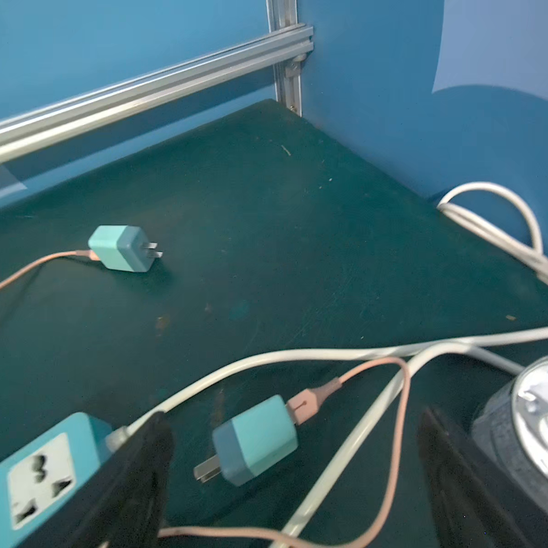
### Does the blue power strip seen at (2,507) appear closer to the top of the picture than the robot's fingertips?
Nope.

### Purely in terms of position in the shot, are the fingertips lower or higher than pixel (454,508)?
Higher.

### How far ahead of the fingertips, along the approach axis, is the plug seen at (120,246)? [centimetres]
20.3 cm.

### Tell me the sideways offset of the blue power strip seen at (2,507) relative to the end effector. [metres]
Left: 0.166 m.

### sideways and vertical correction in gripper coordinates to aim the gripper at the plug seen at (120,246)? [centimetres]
Left: 16.1 cm / down: 3.4 cm.

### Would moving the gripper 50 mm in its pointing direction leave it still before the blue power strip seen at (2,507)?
Nope.

